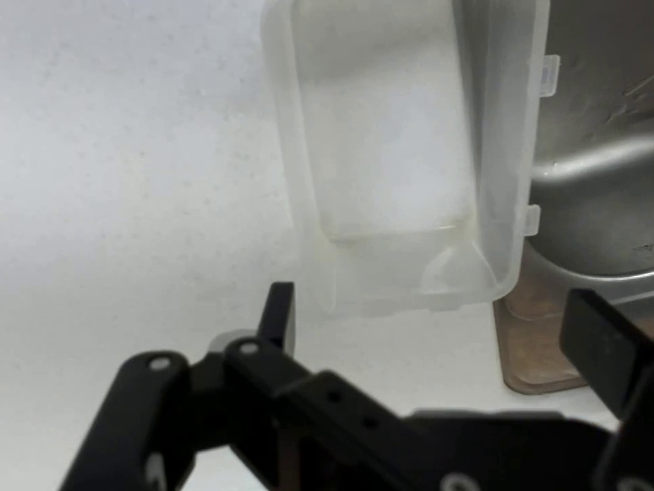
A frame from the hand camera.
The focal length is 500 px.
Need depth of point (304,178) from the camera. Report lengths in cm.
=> 33cm from the camera.
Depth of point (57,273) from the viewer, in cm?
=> Maybe 37cm.
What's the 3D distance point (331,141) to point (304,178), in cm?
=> Estimated: 3cm.
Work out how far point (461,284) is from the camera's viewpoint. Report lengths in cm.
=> That's 38cm.
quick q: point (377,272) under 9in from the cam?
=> nope
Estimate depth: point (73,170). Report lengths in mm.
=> Somewhere near 324mm.
